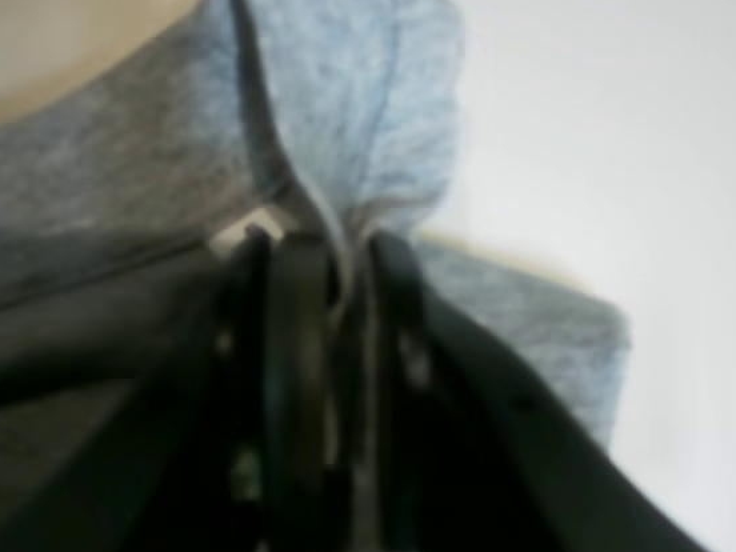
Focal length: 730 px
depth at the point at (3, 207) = 125 millimetres.
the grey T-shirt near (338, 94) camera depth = 127 millimetres.
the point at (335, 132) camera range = 126 millimetres.
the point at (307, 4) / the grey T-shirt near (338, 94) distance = 16 millimetres.
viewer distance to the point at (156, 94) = 125 millimetres.
